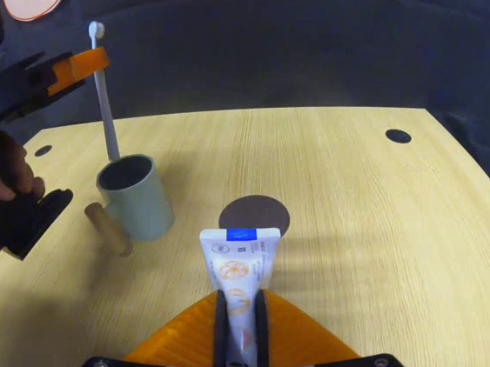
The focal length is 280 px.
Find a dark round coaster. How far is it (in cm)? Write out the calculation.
Location: (255, 210)
Edge pixels: (223, 209), (289, 217)
Span in the image = sqrt((289 - 223)^2 + (217 - 209)^2) = 66 px
Real span: about 8.7 cm
Distance from the camera = focal length * real span / span in the image = 280 * 8.7 / 66 = 36.9 cm
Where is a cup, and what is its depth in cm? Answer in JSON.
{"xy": [143, 210], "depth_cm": 30.7}
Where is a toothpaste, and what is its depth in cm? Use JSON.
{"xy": [239, 250], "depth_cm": 15.7}
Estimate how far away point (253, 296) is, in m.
0.13
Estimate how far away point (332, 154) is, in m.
0.44
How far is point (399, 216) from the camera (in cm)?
32.0
